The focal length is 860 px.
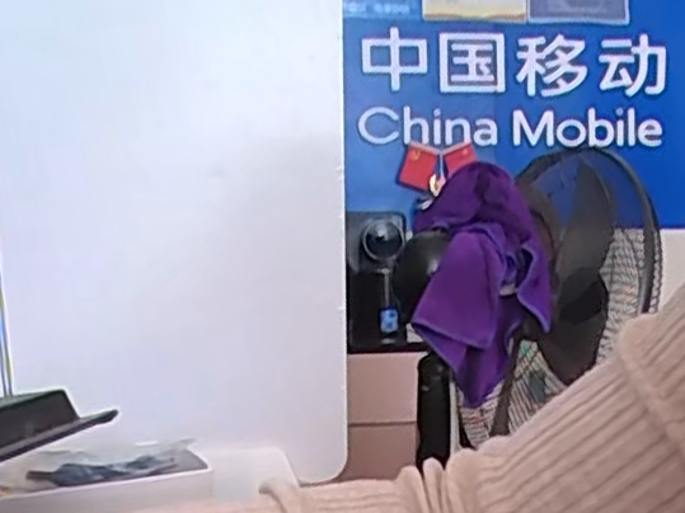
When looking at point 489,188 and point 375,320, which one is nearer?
point 489,188

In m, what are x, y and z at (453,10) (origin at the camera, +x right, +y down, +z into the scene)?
(0.309, -0.687, 2.404)

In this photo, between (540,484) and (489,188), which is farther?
(489,188)

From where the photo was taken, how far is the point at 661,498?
10.57 inches

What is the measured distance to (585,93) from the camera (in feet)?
7.79

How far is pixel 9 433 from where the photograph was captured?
34.3cm

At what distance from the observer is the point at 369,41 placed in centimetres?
227.3

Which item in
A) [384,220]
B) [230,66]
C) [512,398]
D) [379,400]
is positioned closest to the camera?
[230,66]

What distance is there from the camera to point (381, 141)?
2.21m

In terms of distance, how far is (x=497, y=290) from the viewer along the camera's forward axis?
1.03 meters

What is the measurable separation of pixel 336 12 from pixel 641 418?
476mm

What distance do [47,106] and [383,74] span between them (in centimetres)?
191.1

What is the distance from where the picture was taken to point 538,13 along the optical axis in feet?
7.71

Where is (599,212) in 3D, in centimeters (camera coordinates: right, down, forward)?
(34.9, -6.0, 116.5)

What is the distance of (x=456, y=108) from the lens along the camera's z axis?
2320 mm

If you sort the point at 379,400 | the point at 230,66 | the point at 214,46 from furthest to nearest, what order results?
1. the point at 379,400
2. the point at 230,66
3. the point at 214,46

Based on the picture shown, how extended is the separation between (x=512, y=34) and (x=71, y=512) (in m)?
2.05

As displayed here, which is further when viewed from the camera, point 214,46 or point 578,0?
point 578,0

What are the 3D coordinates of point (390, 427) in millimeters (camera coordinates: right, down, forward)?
(112, 396, 1999)

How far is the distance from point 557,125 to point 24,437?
7.219 ft

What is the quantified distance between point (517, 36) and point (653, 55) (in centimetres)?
42.4

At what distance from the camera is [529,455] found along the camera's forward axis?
12.13 inches

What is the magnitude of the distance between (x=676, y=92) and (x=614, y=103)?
191 mm
